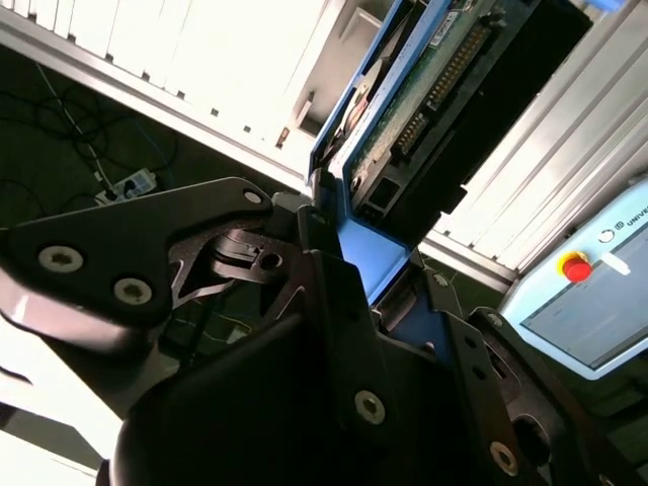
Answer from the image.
Query: the depth at the spot at (x=26, y=238) in centimeters? Roughly is fine.
Result: 7 centimetres
Query: Determine whether the spot at (x=589, y=130) is positioned at a distance of less than 90 centimetres from the camera.
Result: yes
Query: How far away from the viewer does the spot at (x=602, y=392) sit in centimeters? Roughly is fine.
Result: 174 centimetres
Query: camera to the spot at (x=272, y=296) longer than camera to the spot at (x=154, y=212)?
Result: yes
Query: depth from camera for the spot at (x=140, y=280)
In centimeters, please. Roughly is fine.
Result: 7 centimetres
